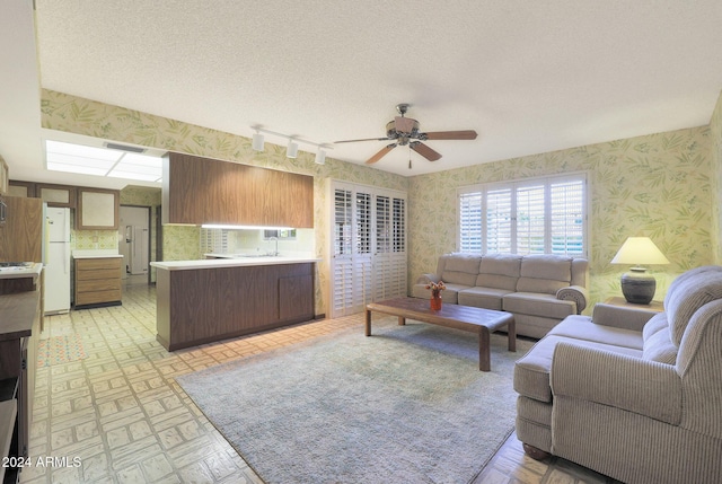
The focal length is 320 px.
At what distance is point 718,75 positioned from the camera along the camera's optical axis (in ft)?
8.04

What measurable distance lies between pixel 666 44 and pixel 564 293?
2.54 m

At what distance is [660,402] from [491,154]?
3.91m

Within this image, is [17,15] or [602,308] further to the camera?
[602,308]

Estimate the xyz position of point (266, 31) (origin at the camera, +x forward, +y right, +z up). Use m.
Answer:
(1.96, -0.58, 1.30)

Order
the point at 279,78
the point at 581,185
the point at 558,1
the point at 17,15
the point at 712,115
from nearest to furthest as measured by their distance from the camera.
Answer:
the point at 17,15 < the point at 558,1 < the point at 279,78 < the point at 712,115 < the point at 581,185

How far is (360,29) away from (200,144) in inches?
98.9

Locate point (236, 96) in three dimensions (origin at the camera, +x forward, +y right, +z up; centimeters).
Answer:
(284, -111, 130)

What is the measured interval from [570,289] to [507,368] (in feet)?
4.91

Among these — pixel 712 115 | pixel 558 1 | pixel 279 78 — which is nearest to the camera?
pixel 558 1

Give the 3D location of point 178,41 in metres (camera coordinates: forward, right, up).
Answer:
(2.05, -1.17, 1.29)

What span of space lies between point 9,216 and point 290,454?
15.2ft

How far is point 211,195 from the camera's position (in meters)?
3.80

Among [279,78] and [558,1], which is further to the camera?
[279,78]

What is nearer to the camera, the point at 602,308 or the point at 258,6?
the point at 258,6

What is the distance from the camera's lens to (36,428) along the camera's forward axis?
6.61 ft

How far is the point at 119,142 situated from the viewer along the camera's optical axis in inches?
122

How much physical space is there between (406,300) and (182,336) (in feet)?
8.52

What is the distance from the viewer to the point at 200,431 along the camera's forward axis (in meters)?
2.00

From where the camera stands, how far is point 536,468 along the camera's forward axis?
5.51 ft

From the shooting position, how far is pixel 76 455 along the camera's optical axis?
70.1 inches

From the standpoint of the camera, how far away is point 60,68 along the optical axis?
7.74ft

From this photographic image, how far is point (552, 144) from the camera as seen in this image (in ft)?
14.0
